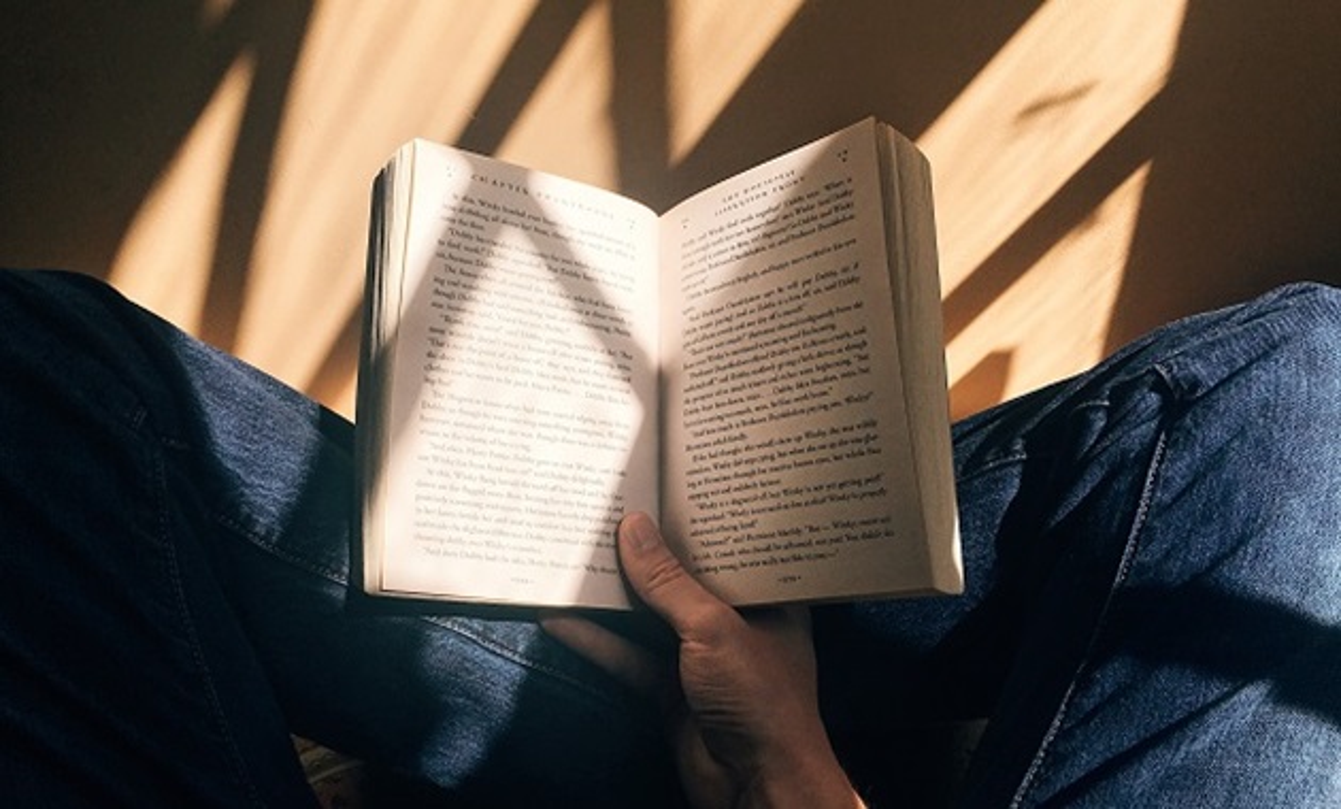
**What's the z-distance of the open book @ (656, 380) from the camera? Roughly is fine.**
638 mm

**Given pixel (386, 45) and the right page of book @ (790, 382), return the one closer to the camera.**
the right page of book @ (790, 382)

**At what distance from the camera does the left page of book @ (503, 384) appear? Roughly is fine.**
607 mm

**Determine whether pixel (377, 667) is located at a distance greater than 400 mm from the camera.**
yes

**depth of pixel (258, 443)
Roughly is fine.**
627 mm

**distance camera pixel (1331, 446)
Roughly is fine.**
614 mm

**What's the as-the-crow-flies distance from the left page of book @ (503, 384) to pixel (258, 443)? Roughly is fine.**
113 mm

